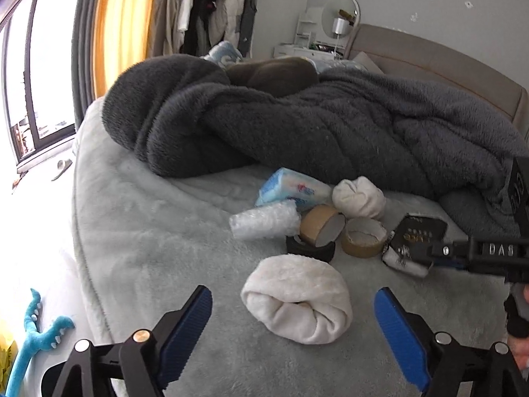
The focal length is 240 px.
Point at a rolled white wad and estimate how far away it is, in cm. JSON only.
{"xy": [297, 308], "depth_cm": 14.4}
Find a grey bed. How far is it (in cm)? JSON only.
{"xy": [148, 248], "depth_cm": 18.9}
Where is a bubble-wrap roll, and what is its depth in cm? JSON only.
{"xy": [264, 223], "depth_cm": 20.2}
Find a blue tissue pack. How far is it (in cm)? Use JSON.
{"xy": [290, 190], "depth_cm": 21.1}
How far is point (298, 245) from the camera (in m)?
0.212
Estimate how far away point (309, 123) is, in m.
0.311
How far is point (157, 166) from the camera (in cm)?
26.9
